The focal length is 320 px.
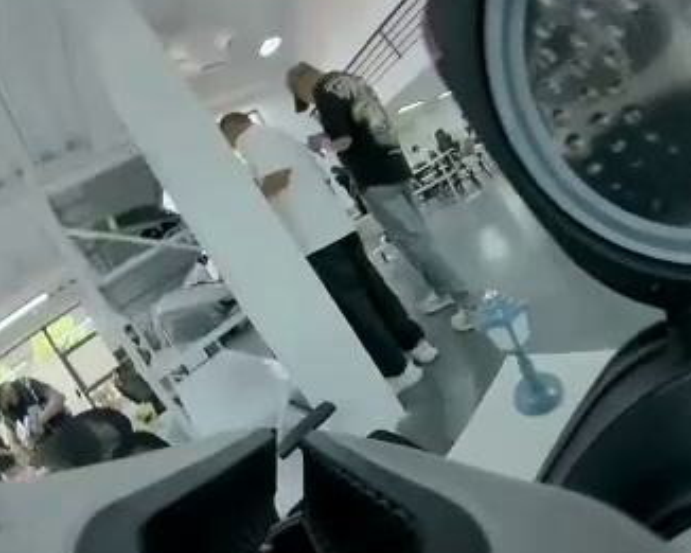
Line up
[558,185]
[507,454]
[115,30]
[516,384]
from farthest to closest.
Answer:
[115,30] > [516,384] > [507,454] > [558,185]

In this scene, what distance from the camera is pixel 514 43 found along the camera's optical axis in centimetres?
15.0

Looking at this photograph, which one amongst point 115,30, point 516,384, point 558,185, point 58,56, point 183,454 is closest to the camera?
point 183,454

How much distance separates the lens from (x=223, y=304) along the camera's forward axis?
1.270 m

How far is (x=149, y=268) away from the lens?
1.269 meters

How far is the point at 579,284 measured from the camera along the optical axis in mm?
1422

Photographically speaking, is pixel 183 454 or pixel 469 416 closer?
pixel 183 454

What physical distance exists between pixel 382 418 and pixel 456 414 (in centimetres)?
28.9

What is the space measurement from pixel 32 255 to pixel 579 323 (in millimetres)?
4920

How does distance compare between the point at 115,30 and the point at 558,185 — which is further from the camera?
the point at 115,30

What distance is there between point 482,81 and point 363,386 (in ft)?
3.874

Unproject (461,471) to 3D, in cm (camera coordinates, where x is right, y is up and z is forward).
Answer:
(3.2, -5.2, 7.8)

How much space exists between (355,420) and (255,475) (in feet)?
3.988

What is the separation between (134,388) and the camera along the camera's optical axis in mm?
2522

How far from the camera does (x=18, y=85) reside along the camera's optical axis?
1.103 metres

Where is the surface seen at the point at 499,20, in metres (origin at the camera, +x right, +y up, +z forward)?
(0.090, 0.138, 0.144)

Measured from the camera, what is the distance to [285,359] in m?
1.109

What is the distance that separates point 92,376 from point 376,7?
7792 millimetres

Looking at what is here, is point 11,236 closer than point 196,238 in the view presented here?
No

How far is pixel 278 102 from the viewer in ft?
21.231

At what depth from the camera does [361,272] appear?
1.405 m

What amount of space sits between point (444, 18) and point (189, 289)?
129.7 centimetres

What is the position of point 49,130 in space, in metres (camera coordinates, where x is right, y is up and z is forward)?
(-2.110, 1.090, 1.603)
